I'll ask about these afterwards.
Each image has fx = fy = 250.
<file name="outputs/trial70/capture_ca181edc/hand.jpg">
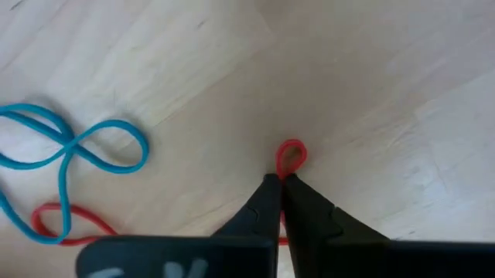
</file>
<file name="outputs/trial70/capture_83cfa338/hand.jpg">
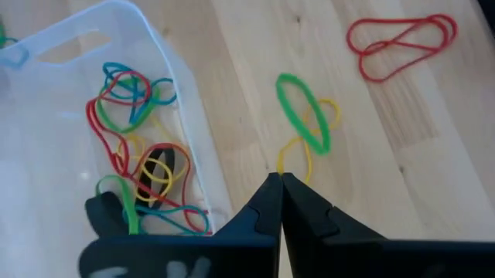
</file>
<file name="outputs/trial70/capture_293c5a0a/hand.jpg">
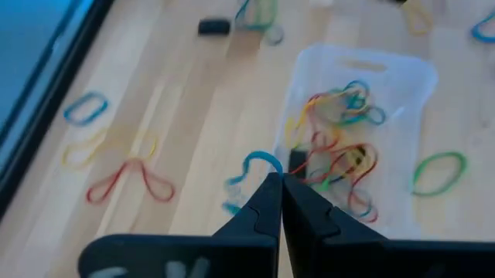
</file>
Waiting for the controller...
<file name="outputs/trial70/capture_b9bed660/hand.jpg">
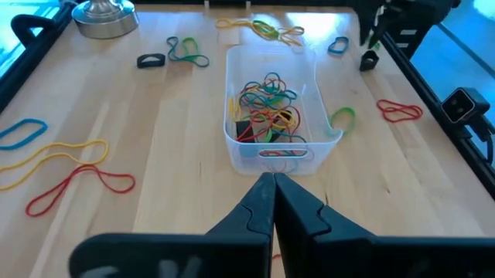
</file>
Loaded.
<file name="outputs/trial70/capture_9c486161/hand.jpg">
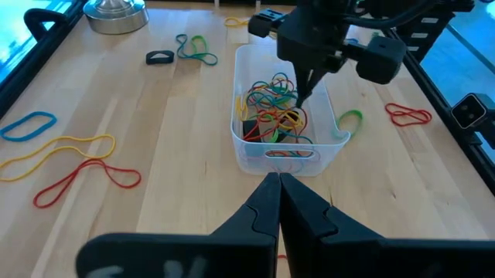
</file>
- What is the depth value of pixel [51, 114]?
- 38.7 centimetres.
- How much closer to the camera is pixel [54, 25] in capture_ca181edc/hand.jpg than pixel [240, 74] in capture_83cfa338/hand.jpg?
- 13.7 centimetres.
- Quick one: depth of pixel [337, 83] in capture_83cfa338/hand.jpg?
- 19.9 centimetres.
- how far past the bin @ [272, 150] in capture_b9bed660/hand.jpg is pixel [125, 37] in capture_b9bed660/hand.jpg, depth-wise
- 22.9 centimetres.
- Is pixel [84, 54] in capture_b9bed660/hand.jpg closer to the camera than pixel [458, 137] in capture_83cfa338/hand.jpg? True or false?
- False.
